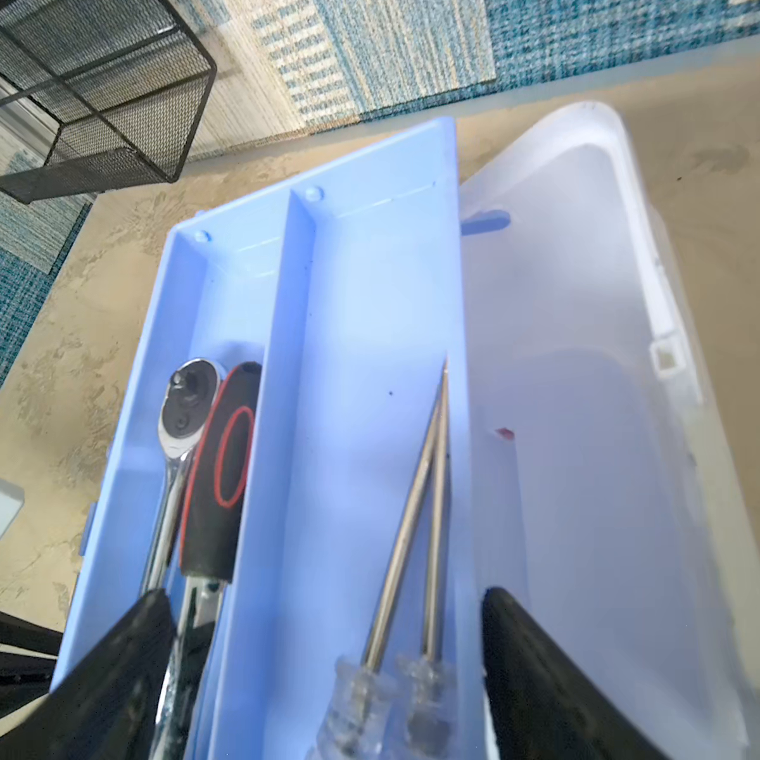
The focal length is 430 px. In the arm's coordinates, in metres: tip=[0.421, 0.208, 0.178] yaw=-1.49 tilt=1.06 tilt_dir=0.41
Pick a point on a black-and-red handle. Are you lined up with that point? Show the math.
Black-and-red handle: pixel (223, 455)
Going straight down, the gripper lands at: (367, 620)
Error right in the picture ≈ -0.040 m
Error up in the picture ≈ 0.044 m
Picture right, in the arm's axes = (cos(yaw), sin(yaw)) = (cos(-1.49), sin(-1.49)) = (0.081, -0.997)
Picture up, in the arm's axes = (-sin(yaw), cos(yaw)) = (0.997, 0.081)
Move = error right × picture right + error up × picture up = -0.040 × (0.081, -0.997) + 0.044 × (0.997, 0.081) = (0.041, 0.043) m
Target = tip + move = (0.421, 0.208) + (0.041, 0.043) = (0.462, 0.251) m
Length of the move = √(0.041² + 0.043²) = 0.059 m
Lined up (within 0.02 m)? 0.059 ≥ 0.02, so no
